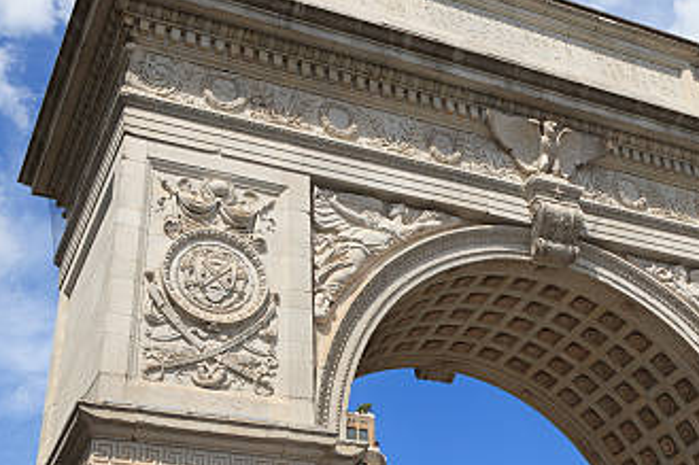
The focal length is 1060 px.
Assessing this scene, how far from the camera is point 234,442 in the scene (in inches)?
521

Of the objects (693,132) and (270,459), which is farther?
(693,132)

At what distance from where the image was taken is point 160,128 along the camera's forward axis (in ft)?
50.3

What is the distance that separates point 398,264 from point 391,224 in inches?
26.7

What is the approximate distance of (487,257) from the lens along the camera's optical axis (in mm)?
16943

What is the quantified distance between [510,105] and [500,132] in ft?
2.31

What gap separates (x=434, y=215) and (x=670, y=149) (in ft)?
17.6

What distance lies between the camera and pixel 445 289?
1765 centimetres

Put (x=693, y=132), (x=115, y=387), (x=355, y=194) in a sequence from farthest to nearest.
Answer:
(x=693, y=132) → (x=355, y=194) → (x=115, y=387)

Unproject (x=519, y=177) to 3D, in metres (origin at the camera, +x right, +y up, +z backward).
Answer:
(2.86, 0.93, -17.79)

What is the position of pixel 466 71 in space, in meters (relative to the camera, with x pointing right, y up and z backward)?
(1.97, 2.73, -17.79)

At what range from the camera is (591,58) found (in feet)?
67.3

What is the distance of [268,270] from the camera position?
48.8ft

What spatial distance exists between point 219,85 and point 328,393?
195 inches

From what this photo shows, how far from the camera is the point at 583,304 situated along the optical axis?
1833 centimetres

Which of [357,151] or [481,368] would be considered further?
[481,368]

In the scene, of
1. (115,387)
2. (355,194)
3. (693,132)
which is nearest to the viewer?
(115,387)

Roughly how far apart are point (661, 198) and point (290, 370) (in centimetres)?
833

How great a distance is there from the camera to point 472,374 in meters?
21.1

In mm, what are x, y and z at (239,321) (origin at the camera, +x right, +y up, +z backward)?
(-1441, -1168, -14342)

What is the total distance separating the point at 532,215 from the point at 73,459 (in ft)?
26.7

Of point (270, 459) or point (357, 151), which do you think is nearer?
point (270, 459)

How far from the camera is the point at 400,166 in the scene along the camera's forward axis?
55.2 feet
